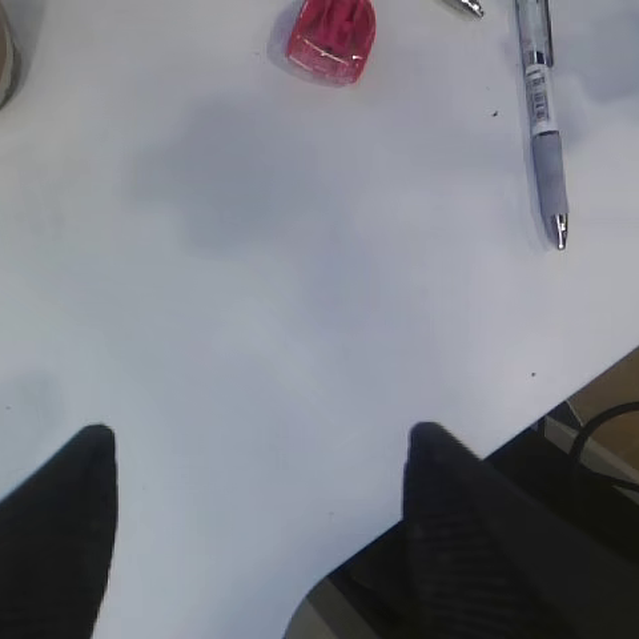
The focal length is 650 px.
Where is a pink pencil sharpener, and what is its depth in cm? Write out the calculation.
Pixel: (328, 32)
Endpoints: (294, 23), (370, 48)
Size in pixels = sqrt((370 - 294)^2 + (48 - 23)^2) = 80 px
True size: about 3.6 cm
Distance from the camera = focal length * true size / size in pixels = 650 * 3.6 / 80 = 29.2 cm
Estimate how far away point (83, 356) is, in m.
0.29
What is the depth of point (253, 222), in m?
0.30
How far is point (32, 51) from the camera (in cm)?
29.8
